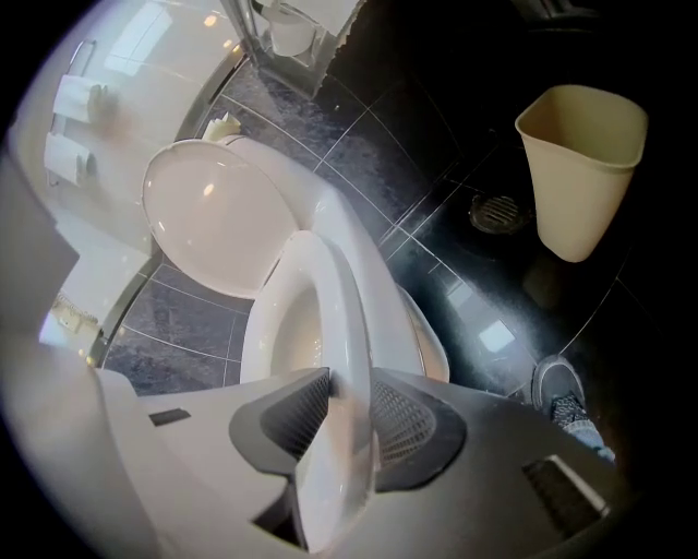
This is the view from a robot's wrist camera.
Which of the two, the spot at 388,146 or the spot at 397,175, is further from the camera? spot at 397,175
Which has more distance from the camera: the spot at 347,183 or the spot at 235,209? spot at 347,183
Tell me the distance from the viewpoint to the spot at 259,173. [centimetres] 26.1
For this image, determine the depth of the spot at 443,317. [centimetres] 44.7
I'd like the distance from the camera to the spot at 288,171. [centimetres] 31.6
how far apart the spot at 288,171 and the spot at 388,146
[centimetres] 39.6
